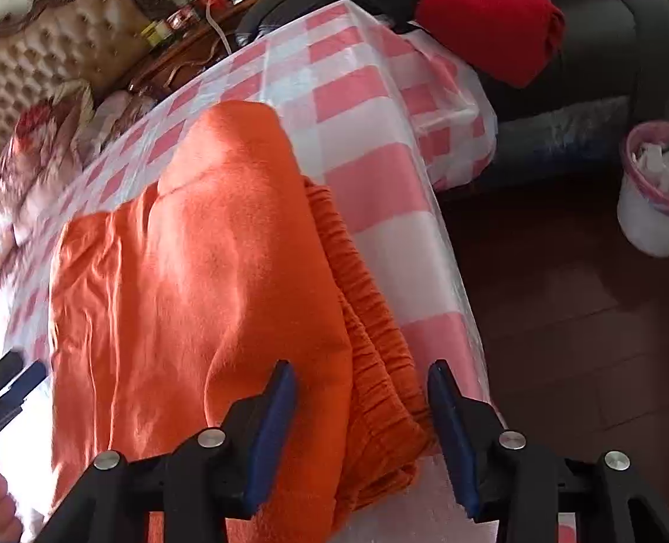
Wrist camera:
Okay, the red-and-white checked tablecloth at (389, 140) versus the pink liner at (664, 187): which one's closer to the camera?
The red-and-white checked tablecloth.

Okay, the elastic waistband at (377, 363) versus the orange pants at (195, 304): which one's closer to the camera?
The elastic waistband.

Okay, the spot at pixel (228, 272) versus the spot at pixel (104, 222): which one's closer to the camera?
The spot at pixel (228, 272).

